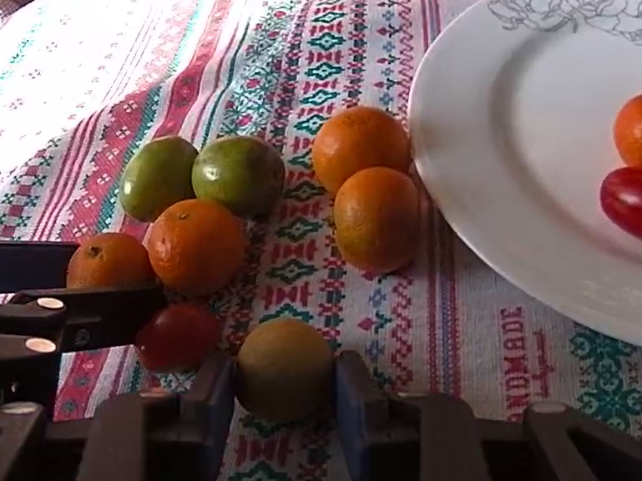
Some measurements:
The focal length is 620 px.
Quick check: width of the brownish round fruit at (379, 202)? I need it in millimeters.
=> 25 mm
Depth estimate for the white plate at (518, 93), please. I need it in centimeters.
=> 22.2 cm
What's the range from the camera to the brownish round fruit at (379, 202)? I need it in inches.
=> 7.0 in
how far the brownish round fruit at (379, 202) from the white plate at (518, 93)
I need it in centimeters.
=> 8.8 cm
